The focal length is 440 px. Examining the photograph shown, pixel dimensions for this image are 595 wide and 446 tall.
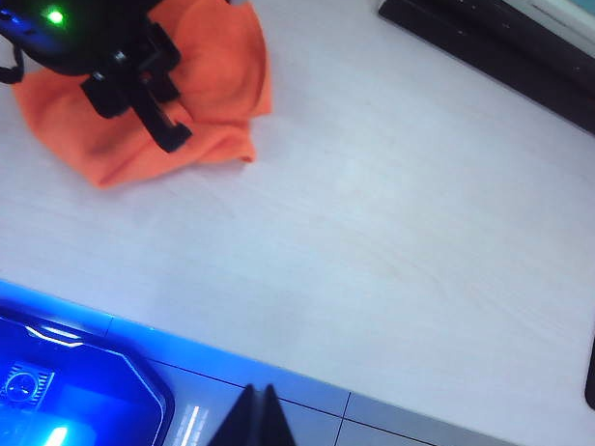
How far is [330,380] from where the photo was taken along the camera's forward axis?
0.354m

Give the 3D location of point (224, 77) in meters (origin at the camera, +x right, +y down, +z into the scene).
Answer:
(-0.053, -0.106, 0.321)

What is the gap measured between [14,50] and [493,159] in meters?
0.389

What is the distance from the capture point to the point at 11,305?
3.022 feet

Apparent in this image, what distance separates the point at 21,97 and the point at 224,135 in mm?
136

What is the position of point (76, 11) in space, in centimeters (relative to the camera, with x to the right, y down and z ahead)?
(-9.6, -9.2, 19.1)

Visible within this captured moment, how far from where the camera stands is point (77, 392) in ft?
2.789

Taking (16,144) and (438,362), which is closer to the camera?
(16,144)

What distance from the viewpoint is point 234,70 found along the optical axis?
32.3 cm

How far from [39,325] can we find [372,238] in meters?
0.796

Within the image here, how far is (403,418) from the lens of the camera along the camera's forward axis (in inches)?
45.31

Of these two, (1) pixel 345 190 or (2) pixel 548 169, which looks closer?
(1) pixel 345 190

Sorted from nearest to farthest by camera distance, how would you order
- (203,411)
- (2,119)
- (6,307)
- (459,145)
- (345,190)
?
(2,119) → (345,190) → (459,145) → (6,307) → (203,411)

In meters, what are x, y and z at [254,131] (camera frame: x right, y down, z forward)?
(-0.035, -0.075, 0.359)

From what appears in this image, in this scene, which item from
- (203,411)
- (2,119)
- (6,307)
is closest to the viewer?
(2,119)

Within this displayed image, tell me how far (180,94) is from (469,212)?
0.275 m

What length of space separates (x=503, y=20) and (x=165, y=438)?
3.292 feet

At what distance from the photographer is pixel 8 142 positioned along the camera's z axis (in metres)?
0.309

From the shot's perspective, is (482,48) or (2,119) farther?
(482,48)

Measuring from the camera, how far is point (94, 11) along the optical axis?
0.196 m

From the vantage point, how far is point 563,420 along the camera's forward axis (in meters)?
0.413

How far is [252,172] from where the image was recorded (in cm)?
35.5

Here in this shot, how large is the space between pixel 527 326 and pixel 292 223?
24.6cm
